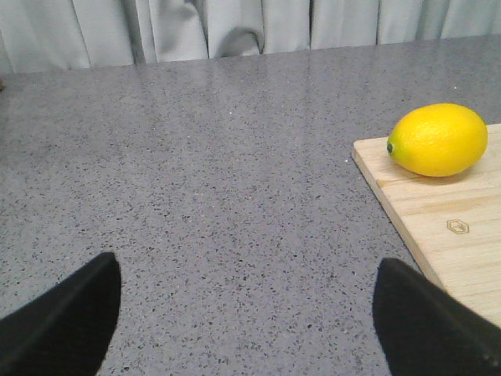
How far would the fingers have to move in a straight line to touch the lemon near 438,139 in centimeters? Answer in JSON.

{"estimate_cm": 26.6}

